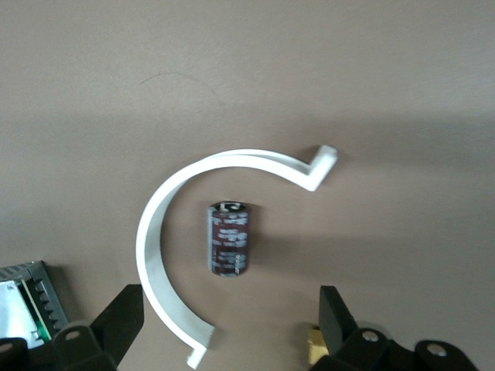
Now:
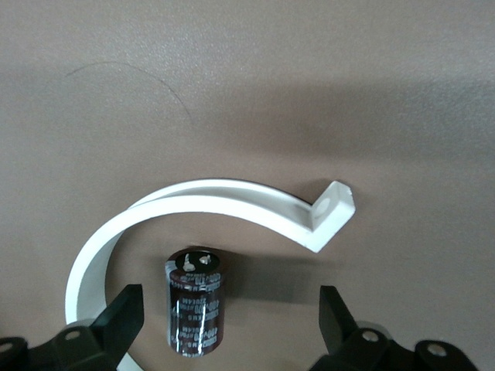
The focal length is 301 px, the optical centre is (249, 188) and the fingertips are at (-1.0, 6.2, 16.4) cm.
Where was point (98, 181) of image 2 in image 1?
[159, 156]
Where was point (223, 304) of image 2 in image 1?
[249, 239]
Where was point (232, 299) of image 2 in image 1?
[256, 241]
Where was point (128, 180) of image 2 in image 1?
[179, 154]
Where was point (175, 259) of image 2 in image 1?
[215, 206]
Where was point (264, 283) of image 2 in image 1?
[278, 227]
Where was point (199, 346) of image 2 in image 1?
[233, 267]
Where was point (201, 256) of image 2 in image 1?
[232, 205]
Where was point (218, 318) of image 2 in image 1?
[246, 248]
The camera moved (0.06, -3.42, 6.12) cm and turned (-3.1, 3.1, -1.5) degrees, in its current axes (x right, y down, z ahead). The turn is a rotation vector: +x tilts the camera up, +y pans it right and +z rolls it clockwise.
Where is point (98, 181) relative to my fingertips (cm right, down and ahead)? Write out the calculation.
In image 1: (159, 156)
Lens distortion: small
With the camera's turn undone = (159, 156) rotated by (3.1, -3.1, 1.5) degrees = (141, 136)
Shift in y = 136 − 181 = -45 px
Pixels from centre = 136 − 188 = -52 px
Depth = (focal length × move down − pixels from centre × move ahead) / shift = (301 × (-3.42) − (-52) × 6.12) / (-45) = (-1029.42 − (-318.24)) / (-45) = -711.18 / (-45) = 15.8 cm
Right of the camera = (x − centre x) × depth / focal length = (98 − 249) × 15.8 / 301 = -7.9 cm
Down from the camera = (y − centre y) × depth / focal length = (181 − 188) × 15.8 / 301 = -0.4 cm
From the fingertips = (right, down, depth) − fingertips = (-7.9, -0.4, 15.8) − (-1.0, 6.2, 16.4) = (-6.9, -6.6, -0.6) cm
Between the fingers? no
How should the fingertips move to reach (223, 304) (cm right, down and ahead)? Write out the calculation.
In image 1: (249, 239)
Lens distortion: small
With the camera's turn undone = (249, 239) rotated by (3.1, -3.1, 1.5) degrees = (232, 222)
Shift in y = 222 − 304 = -82 px
Pixels from centre = 222 − 188 = 34 px
Depth = (focal length × move down − pixels from centre × move ahead) / shift = (301 × (-3.42) − 34 × 6.12) / (-82) = (-1029.42 − 208.08) / (-82) = -1237.5 / (-82) = 15.1 cm
Right of the camera = (x − centre x) × depth / focal length = (223 − 249) × 15.1 / 301 = -1.3 cm
Down from the camera = (y − centre y) × depth / focal length = (304 − 188) × 15.1 / 301 = 5.8 cm
From the fingertips = (right, down, depth) − fingertips = (-1.3, 5.8, 15.1) − (-1.0, 6.2, 16.4) = (-0.3, -0.4, -1.3) cm
Between the fingers? yes
